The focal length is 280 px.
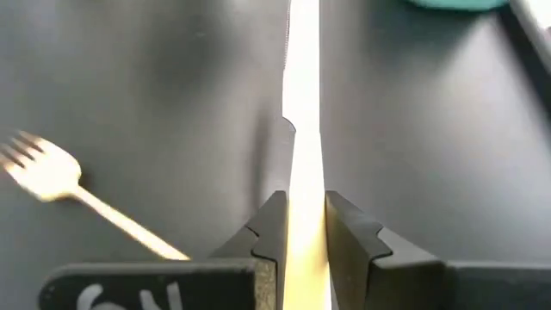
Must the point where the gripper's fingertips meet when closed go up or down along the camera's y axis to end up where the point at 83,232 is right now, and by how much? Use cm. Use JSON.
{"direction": "down", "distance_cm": 2.4}

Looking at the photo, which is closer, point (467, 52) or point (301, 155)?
point (301, 155)

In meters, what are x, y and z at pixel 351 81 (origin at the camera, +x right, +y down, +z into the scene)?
(0.061, -0.063, 0.236)

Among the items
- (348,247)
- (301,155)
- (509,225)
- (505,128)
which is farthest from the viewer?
(505,128)

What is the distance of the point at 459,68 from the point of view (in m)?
0.270

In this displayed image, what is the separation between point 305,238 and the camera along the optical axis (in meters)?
0.092

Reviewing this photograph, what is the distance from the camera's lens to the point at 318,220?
95 millimetres

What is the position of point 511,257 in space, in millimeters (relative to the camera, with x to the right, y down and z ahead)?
(166, 73, 197)

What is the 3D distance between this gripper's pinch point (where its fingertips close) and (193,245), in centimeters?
8.7

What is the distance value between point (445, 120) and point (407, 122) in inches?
1.52

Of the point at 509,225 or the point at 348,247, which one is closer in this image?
the point at 348,247

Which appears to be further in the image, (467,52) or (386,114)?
(467,52)

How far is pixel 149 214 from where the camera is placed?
16.4 cm

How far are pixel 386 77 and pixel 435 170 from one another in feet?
0.296

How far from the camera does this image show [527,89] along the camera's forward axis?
0.276 metres

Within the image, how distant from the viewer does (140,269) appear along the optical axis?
0.114 feet

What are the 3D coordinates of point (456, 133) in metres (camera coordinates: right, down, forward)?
(0.151, -0.019, 0.235)

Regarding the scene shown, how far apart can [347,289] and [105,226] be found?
0.459 ft

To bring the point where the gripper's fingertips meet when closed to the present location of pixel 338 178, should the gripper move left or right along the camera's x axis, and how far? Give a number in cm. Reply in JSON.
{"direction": "right", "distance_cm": 3.1}

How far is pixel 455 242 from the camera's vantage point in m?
0.194

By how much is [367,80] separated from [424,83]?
0.188ft

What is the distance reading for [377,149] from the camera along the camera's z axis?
0.699 feet

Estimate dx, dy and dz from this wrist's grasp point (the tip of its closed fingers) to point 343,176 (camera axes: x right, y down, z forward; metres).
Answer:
(0.035, -0.004, 0.089)

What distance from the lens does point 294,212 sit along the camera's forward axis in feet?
0.313

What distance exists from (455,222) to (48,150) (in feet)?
0.878

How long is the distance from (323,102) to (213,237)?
0.129m

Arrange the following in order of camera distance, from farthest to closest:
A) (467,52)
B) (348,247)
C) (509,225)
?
1. (467,52)
2. (509,225)
3. (348,247)
